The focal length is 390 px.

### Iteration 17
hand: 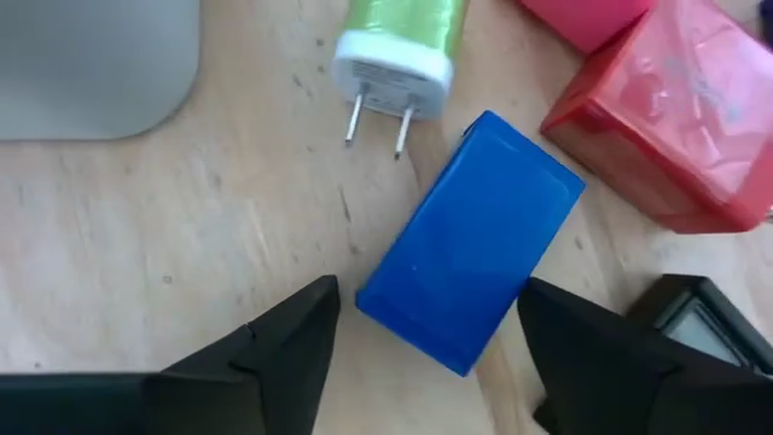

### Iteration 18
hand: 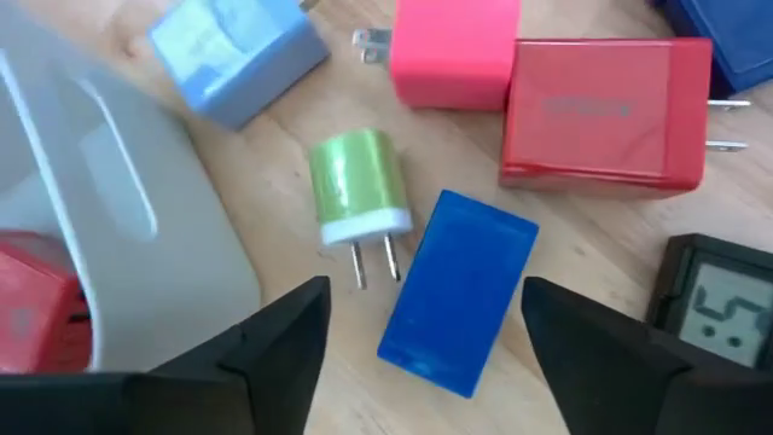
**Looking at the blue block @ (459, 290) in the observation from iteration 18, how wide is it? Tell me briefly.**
That'd be about 0.032 m.


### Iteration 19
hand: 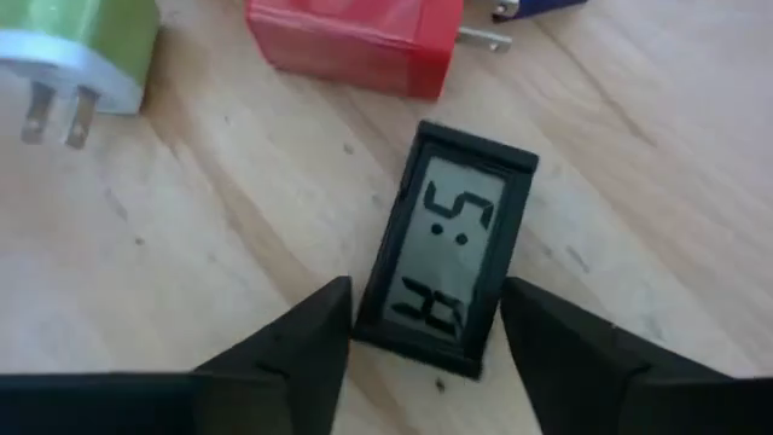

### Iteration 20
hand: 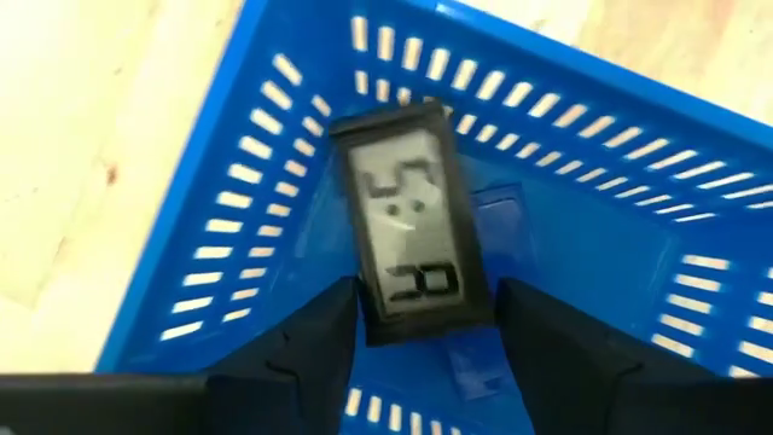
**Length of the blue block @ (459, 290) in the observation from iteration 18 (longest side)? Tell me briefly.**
Maybe 0.057 m.

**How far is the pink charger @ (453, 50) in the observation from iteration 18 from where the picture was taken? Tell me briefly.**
That's 0.119 m.

